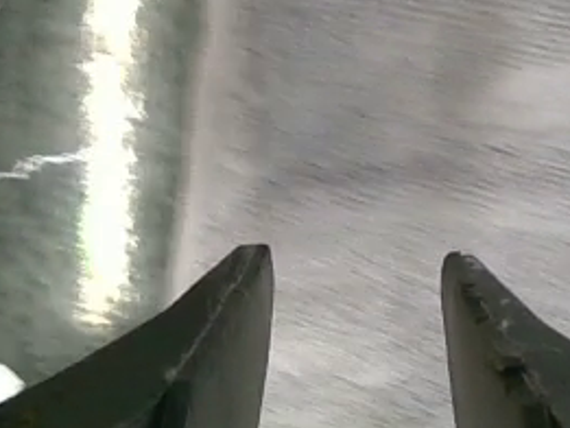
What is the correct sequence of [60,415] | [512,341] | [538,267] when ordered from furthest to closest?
[538,267]
[512,341]
[60,415]

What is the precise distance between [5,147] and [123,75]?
3.0 cm

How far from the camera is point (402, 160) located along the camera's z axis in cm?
17.7

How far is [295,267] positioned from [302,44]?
50 mm

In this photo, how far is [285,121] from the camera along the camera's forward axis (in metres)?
0.175

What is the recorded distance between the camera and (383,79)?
17.0 centimetres

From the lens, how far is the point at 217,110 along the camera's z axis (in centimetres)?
17.5

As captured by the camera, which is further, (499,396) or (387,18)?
(387,18)

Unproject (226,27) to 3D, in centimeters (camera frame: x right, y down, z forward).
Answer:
(-1.1, -3.7, 16.7)

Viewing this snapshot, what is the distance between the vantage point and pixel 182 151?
0.587ft

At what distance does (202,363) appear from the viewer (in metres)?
0.092

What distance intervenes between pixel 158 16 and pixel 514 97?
7.3 cm

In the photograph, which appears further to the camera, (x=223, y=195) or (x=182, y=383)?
(x=223, y=195)

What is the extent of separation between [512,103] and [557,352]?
0.283 feet

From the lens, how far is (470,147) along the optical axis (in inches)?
6.88

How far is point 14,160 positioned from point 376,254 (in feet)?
0.258

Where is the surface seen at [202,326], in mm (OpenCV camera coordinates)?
(-10, 13, 103)

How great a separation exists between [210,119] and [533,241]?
2.93 inches

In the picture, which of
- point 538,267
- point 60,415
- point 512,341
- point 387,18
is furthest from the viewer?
point 538,267

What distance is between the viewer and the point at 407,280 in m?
0.190

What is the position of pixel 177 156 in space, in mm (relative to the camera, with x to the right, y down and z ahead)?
(-22, -12, 179)

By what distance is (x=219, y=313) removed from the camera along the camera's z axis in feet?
0.351

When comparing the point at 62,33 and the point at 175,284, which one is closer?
the point at 62,33
